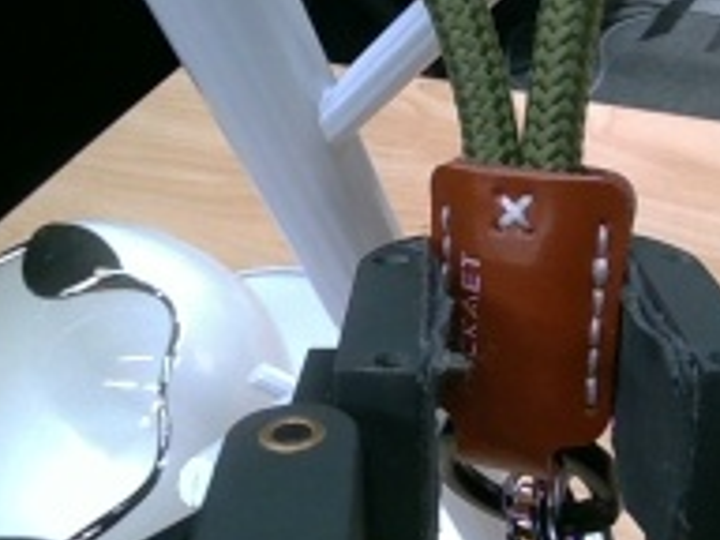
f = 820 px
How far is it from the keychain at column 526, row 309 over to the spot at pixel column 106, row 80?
Measured in 3D, the distance from the keychain at column 526, row 309 to the spot at pixel column 106, row 80 is 112 centimeters.
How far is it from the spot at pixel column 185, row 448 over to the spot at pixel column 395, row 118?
Measured in 3D, the distance from the spot at pixel column 185, row 448 to the spot at pixel column 395, row 118 is 28 centimeters.
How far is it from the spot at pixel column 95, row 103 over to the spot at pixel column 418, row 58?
Measured in 3D, the distance from the spot at pixel column 95, row 103 to the spot at pixel column 418, row 58 is 109 centimeters.
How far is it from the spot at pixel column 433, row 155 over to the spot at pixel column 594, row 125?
Measured in 3D, the distance from the spot at pixel column 433, row 155 to the spot at pixel column 594, row 125 is 9 centimeters.
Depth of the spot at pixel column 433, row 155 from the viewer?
In this image, the depth of the spot at pixel column 433, row 155 is roughly 43 centimeters.
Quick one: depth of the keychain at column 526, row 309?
The camera sees the keychain at column 526, row 309 at a depth of 9 centimeters.
